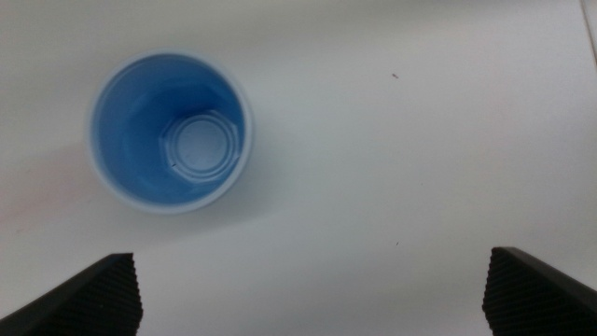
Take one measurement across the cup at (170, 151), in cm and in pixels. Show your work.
Physical size: about 7.5 cm
Opposite edges: (170, 51), (170, 213)
Size in pixels = 213 - 51 = 162 px
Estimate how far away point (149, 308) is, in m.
0.260
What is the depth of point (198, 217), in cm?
26.4
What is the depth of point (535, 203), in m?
0.269
